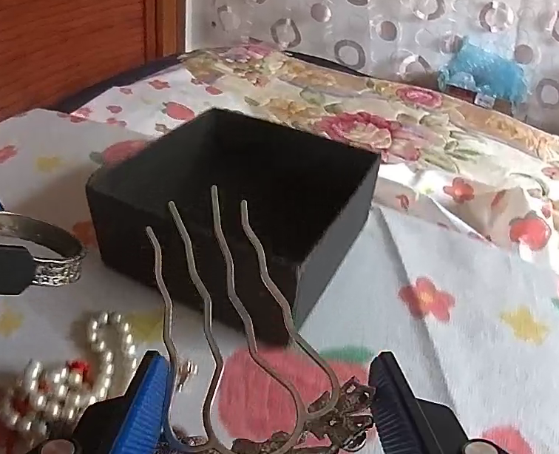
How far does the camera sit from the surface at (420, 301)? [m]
approximately 0.26 meters
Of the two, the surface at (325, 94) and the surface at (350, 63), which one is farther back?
the surface at (350, 63)
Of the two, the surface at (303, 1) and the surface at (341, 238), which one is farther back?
the surface at (303, 1)
